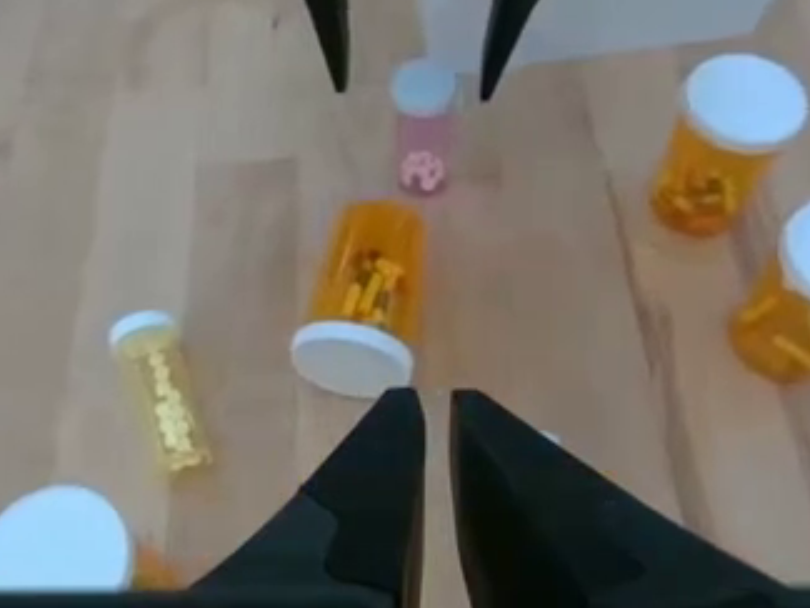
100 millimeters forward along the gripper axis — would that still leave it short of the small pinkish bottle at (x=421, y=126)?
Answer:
Yes.
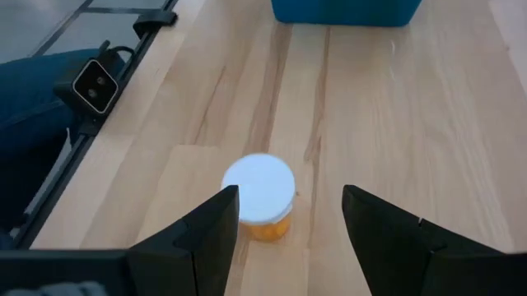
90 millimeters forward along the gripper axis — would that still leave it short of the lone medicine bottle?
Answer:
No.
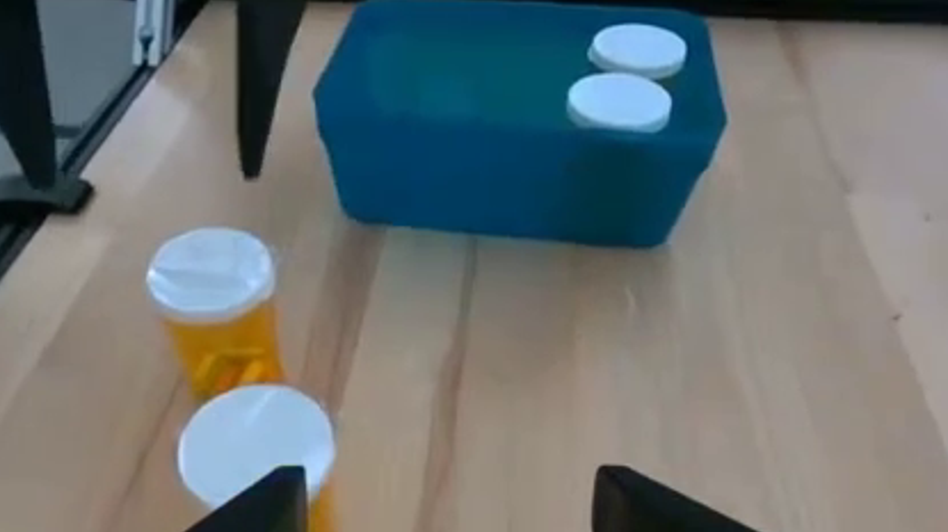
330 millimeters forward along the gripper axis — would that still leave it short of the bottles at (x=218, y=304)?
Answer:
No.
